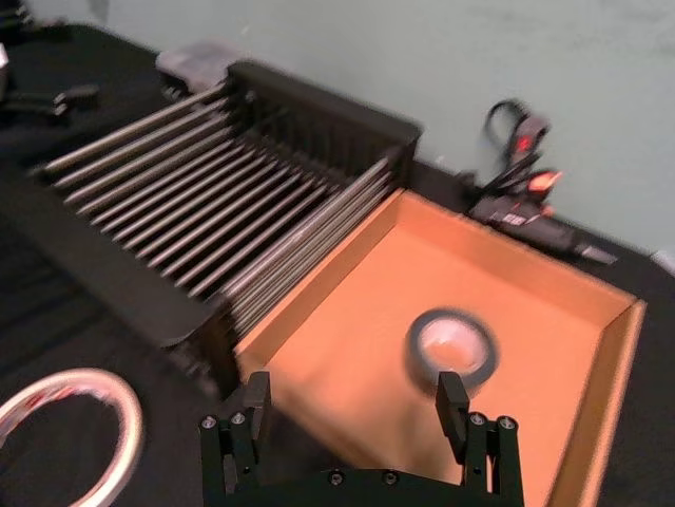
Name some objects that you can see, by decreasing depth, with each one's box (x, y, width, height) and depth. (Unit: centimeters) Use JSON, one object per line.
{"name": "clear plastic container", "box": [156, 40, 84, 53], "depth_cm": 50.5}
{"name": "black corded power tool", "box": [464, 99, 153, 165], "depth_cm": 36.9}
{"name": "black roller rack", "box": [0, 61, 421, 335], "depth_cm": 36.5}
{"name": "orange cardboard box", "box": [237, 191, 407, 316], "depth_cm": 29.8}
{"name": "white tape roll", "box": [0, 369, 142, 138], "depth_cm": 26.3}
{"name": "gray tape roll", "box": [406, 308, 93, 86], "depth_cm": 26.2}

